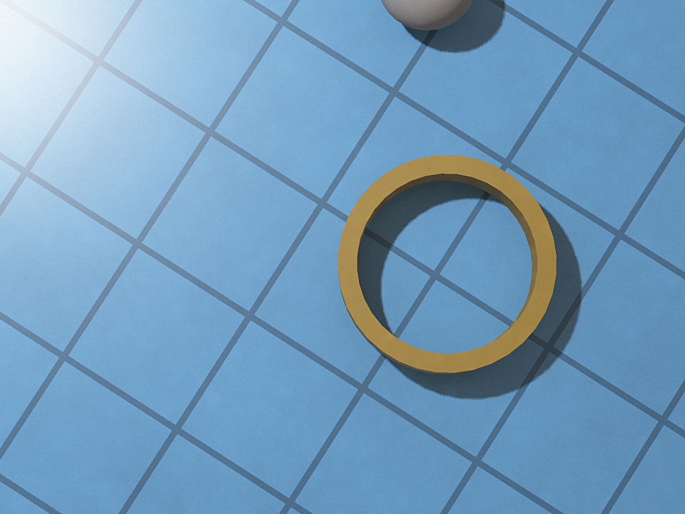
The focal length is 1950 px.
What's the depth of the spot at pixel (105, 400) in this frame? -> 0.838 m.
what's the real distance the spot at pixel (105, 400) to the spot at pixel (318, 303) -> 0.101 m.
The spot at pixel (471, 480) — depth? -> 0.834 m.
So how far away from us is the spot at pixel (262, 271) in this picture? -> 0.842 m.
